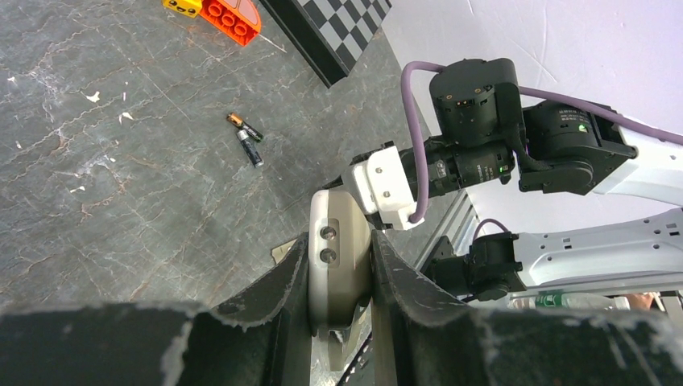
[request] What is the depth value of pixel (550, 216), in inches? Answer in a sentence.
[reply] The camera sees pixel (550, 216) at a depth of 30.2 inches.
[request] Is distance camera to pixel (470, 71) smaller than 6.4 inches? (Y/N)
[reply] N
[request] How far away from the viewer does pixel (401, 24) sit, in inches? Answer in a sentence.
[reply] Pixel (401, 24) appears at a camera distance of 29.3 inches.
[request] Who's farther from the camera here, pixel (261, 338) or pixel (206, 207)? Answer in a sentence.
[reply] In this photo, of pixel (261, 338) and pixel (206, 207), the more distant one is pixel (206, 207).
